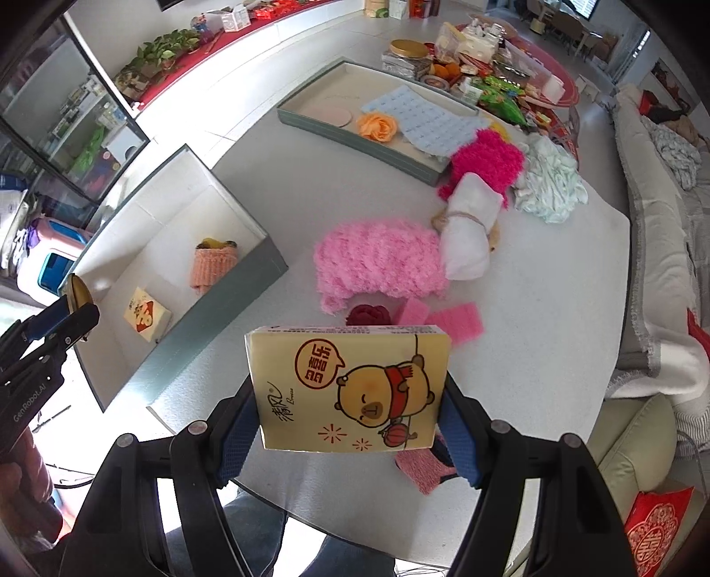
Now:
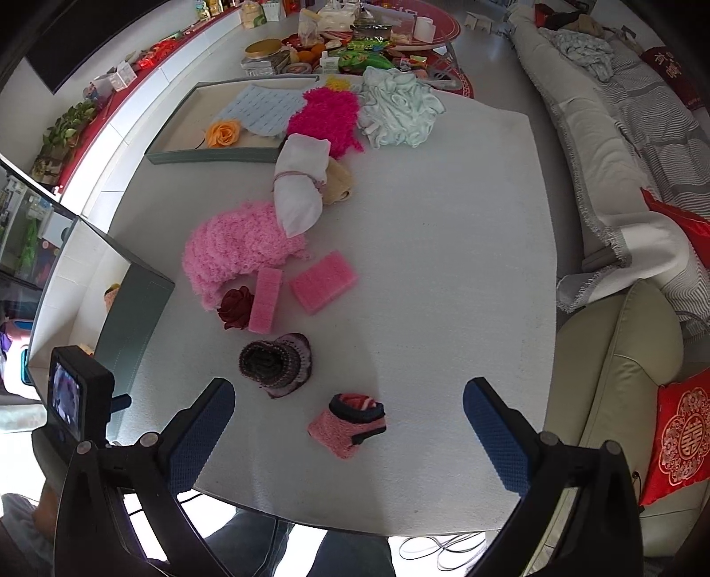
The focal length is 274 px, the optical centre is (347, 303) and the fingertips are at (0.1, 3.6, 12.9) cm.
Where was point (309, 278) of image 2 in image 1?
[445, 320]
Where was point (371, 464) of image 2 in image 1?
[431, 499]
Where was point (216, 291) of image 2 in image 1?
[344, 298]
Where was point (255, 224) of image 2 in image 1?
[419, 252]
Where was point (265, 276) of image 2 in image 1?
[414, 307]
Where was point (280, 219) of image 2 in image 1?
[447, 258]
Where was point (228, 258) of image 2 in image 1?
[383, 275]
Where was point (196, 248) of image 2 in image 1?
[349, 250]
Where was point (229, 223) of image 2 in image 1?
[395, 240]
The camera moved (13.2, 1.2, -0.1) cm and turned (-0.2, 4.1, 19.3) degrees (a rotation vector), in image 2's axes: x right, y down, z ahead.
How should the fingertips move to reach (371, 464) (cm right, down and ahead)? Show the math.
In image 1: (431, 499)
Lens distortion: too large to triangulate
Depth ≈ 27.8 cm
Right of the camera ≈ 2.8 cm
Down from the camera ≈ 18.6 cm
Offset = (right, down, depth) - fingertips = (2.8, 18.6, 27.8) - (0.1, 3.6, 12.9) = (2.7, 15.0, 14.9) cm
Would closing now pinch that exact spot? no
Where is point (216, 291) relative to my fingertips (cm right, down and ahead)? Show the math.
In image 1: (344, 298)
Lens distortion: too large to triangulate
Depth ≈ 30.8 cm
Right of the camera ≈ -16.1 cm
Down from the camera ≈ -1.5 cm
Offset = (right, down, depth) - fingertips = (-16.1, -1.5, 30.8) - (0.1, 3.6, 12.9) = (-16.2, -5.1, 17.9) cm
Would closing now pinch that exact spot? no
